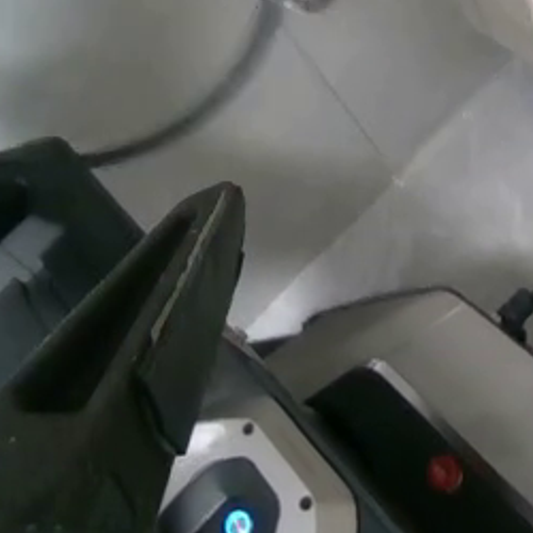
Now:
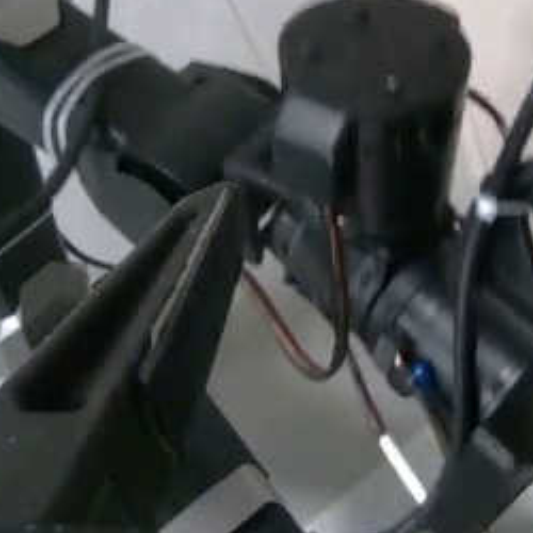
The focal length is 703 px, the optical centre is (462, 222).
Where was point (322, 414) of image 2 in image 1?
[280, 184]
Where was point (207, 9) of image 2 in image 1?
out of view
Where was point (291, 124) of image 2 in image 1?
out of view
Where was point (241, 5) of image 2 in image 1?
out of view
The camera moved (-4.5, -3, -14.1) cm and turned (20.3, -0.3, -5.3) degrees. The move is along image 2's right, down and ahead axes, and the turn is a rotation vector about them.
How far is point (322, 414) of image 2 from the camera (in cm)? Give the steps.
Same point in image 1: (280, 184)
Lens distortion: small
Without the rotation = (280, 184) rotated by (-20.3, 0.3, 5.3) degrees = (269, 421)
Disparity in x = 269 - 322 = -53 px
Pixels from centre = 269 - 462 = -193 px
Depth = (focal length * move right - pixels from centre * move ahead) / disparity = (703 * (-4.5) - (-193) * (-14.1)) / (-53) = (-3163.5 - 2721.3) / (-53) = -5884.8 / (-53) = 111.0 cm
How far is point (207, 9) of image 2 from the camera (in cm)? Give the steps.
Same point in image 1: out of view, so can't triangulate
Depth by eye ~ 74.9 cm
